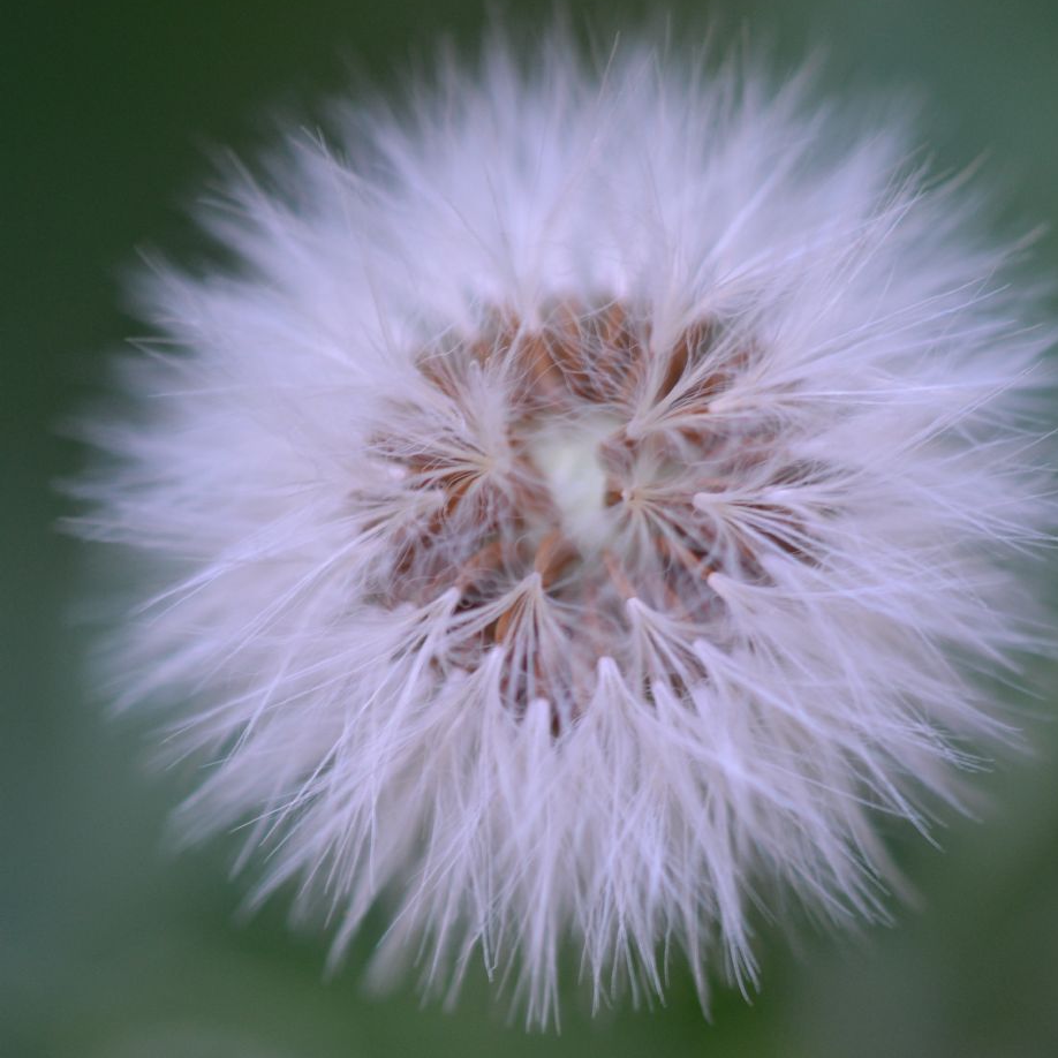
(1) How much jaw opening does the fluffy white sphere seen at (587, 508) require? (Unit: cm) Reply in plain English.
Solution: For the fluffy white sphere seen at (587, 508), the width is 2.4 centimeters.
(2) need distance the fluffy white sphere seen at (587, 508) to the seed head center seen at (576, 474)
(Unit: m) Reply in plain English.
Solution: As the crow flies, the fluffy white sphere seen at (587, 508) to the seed head center seen at (576, 474) is 0.001 meters.
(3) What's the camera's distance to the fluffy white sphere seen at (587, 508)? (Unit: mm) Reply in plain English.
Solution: The fluffy white sphere seen at (587, 508) lies at roughly 45 millimeters from the camera.
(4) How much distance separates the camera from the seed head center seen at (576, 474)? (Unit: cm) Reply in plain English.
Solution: The camera is separated from the seed head center seen at (576, 474) by 4.5 centimeters.
